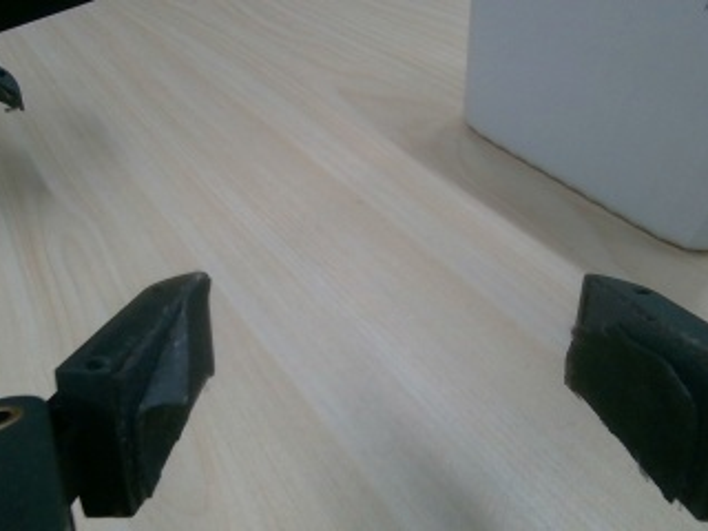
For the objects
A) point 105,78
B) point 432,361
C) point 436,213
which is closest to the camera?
point 432,361

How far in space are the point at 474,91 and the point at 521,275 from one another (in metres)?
0.099

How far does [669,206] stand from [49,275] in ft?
0.882

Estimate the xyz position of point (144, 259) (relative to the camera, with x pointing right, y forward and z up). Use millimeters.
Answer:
(-97, 221, 3)

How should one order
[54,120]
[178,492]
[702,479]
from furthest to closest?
[54,120], [178,492], [702,479]

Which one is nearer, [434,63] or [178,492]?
[178,492]

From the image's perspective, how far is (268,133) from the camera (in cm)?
27.4

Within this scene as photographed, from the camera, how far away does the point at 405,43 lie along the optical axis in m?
0.326

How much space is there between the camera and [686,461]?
70mm

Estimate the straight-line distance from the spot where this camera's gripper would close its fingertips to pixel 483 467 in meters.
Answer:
0.081

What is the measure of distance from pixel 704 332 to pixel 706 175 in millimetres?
130

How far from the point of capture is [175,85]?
12.36 inches

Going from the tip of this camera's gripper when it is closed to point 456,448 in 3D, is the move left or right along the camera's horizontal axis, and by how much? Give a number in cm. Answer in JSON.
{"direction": "right", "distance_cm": 2.7}

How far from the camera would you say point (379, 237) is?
8.64 inches

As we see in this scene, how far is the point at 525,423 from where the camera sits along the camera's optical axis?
163mm

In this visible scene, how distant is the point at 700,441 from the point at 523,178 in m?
0.183

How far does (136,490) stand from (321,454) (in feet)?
0.331

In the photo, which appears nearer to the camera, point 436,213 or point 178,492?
point 178,492

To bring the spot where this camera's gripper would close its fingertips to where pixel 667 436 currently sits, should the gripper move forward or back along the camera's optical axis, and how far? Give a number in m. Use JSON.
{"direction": "back", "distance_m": 0.038}

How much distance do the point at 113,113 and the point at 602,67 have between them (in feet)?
0.894

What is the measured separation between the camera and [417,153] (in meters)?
0.254

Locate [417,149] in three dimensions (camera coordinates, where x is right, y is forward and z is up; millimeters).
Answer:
(33, 256, 62)

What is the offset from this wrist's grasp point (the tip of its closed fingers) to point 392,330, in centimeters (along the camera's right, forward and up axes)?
(0.8, 7.7, -1.9)

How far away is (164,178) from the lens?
0.840 ft

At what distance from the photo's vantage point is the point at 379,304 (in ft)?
0.646

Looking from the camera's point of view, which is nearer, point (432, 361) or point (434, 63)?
point (432, 361)

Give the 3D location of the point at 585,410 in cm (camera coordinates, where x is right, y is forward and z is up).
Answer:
(7.9, 16.5, -5.0)
